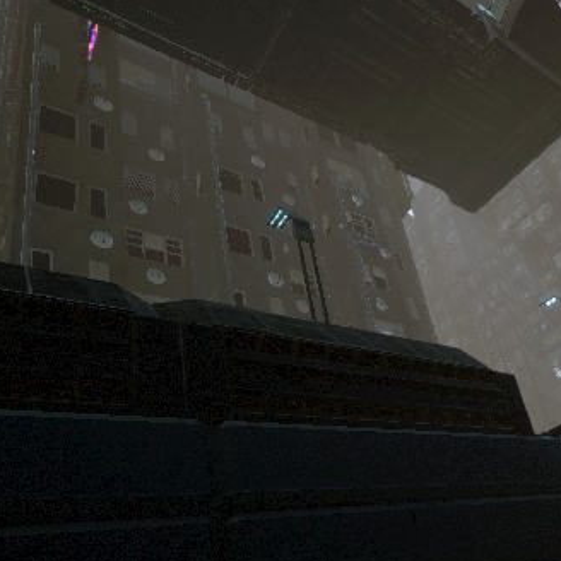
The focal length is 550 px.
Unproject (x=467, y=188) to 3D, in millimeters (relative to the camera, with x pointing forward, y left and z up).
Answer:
(23455, -8092, 3825)

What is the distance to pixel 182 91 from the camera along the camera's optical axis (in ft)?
89.8

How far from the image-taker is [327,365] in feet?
23.5

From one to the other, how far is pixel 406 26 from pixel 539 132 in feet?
23.3

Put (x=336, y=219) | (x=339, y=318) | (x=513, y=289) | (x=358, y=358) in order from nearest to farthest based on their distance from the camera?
(x=358, y=358) < (x=339, y=318) < (x=336, y=219) < (x=513, y=289)

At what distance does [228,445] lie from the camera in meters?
5.29

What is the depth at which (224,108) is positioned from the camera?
26.0 meters

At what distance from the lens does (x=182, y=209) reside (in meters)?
23.3

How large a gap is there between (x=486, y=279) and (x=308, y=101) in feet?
159

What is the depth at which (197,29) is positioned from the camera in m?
18.0

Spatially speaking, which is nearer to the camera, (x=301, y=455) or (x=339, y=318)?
(x=301, y=455)

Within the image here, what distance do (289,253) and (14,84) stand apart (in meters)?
12.3

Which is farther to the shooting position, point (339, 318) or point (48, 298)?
point (339, 318)

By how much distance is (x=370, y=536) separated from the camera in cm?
535

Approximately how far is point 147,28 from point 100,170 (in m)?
4.82

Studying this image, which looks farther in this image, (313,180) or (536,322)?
(536,322)

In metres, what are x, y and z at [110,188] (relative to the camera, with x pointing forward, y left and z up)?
(20.10, 5.37, 2.76)

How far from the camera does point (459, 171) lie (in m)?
23.5

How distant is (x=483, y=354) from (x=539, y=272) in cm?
1304

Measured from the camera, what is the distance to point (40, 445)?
14.9 feet

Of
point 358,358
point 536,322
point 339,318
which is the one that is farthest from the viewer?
point 536,322

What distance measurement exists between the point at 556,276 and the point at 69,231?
161 ft

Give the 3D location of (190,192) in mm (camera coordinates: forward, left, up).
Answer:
(24094, 3387, 3303)
